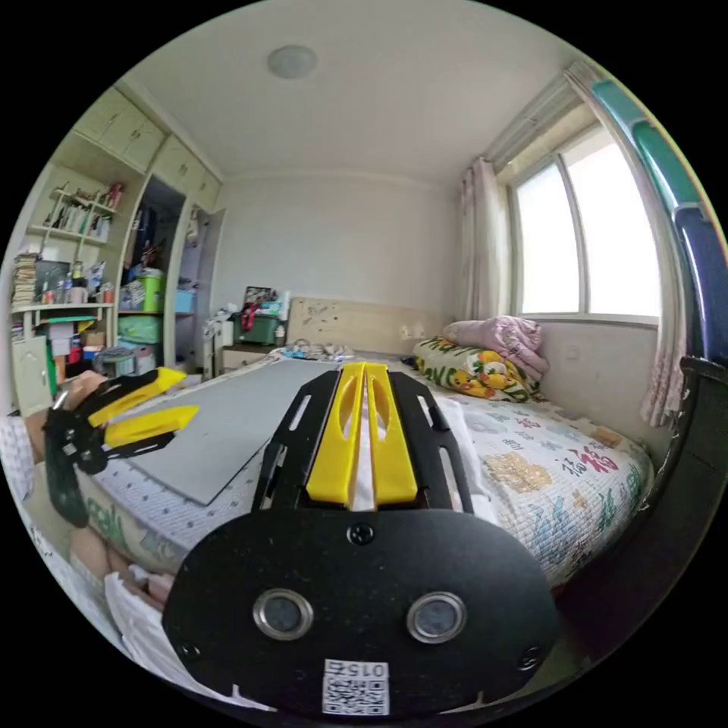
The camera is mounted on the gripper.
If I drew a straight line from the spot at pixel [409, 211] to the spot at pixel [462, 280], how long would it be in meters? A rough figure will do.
1.2m
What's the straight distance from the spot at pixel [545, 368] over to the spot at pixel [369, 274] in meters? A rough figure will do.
2.2m
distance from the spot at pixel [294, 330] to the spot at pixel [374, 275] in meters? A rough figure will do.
1.3m
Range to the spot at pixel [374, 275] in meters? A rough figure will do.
2.6m
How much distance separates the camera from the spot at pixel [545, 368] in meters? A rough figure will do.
1.3m
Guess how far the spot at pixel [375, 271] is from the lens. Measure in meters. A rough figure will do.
2.6m
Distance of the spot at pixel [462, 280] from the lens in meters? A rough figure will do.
2.4m
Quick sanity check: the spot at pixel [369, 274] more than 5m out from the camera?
No
